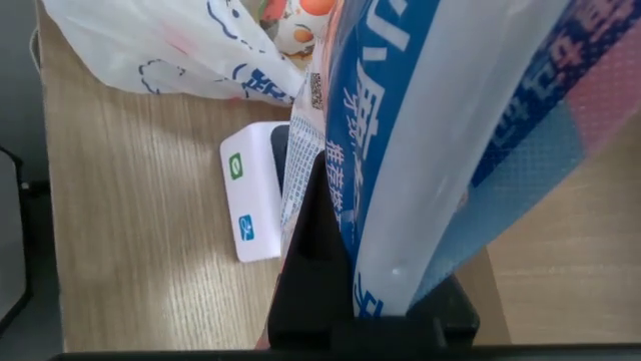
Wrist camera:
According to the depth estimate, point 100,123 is 217 millimetres from the camera.
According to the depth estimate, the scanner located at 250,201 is 227 millimetres from the camera.
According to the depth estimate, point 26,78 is 767 millimetres from the camera.
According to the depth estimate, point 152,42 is 207 millimetres from the camera.
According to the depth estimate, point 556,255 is 393 millimetres from the camera.
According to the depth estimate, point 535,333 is 421 millimetres from the camera.
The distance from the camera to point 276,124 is 230 millimetres.
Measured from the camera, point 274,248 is 214 millimetres away.
